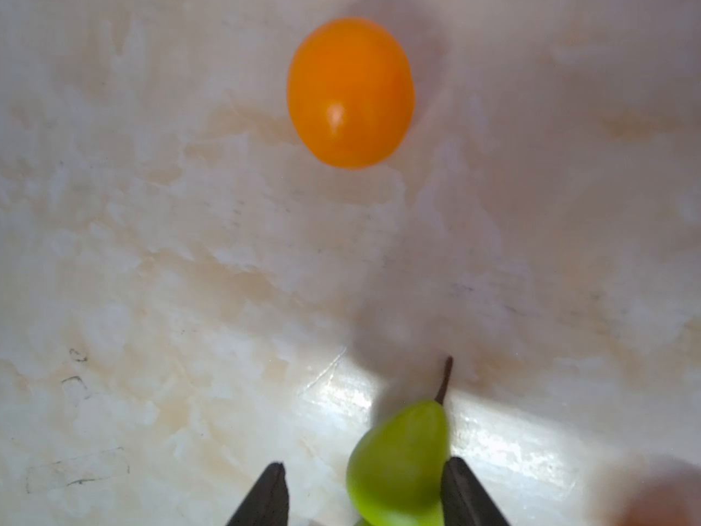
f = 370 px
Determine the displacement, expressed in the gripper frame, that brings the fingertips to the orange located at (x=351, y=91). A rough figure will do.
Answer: To get to the orange located at (x=351, y=91): 2mm left, 84mm up and 29mm forward.
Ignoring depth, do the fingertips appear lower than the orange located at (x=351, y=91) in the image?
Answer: Yes.
